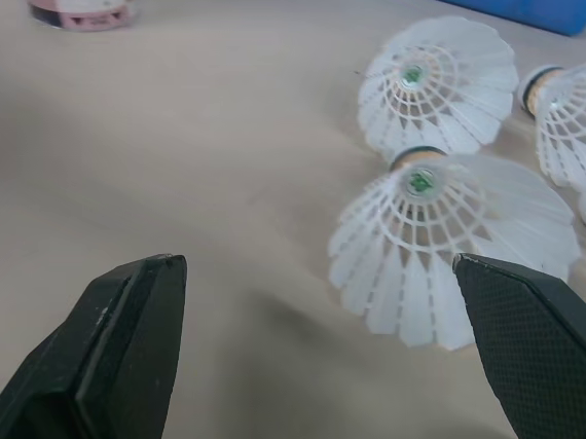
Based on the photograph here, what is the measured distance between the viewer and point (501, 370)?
0.266ft

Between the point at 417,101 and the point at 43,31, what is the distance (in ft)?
0.746

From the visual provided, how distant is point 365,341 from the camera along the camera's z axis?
0.383 feet

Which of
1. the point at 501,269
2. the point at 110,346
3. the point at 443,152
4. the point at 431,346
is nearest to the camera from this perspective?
the point at 110,346

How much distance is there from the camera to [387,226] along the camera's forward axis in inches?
5.48

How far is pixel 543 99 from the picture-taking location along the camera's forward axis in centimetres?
21.1

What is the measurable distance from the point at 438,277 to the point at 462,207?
30 millimetres

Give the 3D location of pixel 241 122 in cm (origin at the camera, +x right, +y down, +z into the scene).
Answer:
(-2.5, -4.6, 19.1)

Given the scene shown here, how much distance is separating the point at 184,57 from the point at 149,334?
0.207 m

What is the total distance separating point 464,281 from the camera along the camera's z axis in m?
0.098

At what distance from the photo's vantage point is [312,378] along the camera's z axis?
104mm

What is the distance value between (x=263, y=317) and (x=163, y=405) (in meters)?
0.045

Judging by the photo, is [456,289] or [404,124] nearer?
[456,289]

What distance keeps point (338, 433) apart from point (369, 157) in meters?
0.127

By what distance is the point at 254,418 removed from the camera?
92mm

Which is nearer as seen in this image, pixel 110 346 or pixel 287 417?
pixel 110 346

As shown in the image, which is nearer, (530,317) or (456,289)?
(530,317)

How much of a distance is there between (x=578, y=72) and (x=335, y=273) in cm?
17.2

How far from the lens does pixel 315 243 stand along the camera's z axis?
0.470ft

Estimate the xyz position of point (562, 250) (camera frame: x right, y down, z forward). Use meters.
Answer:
(0.088, 0.010, 0.132)

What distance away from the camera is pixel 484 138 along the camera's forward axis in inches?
7.42

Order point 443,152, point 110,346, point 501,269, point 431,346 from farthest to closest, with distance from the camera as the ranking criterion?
point 443,152, point 431,346, point 501,269, point 110,346

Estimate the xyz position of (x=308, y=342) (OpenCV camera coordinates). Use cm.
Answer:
(0.5, 3.5, 11.3)
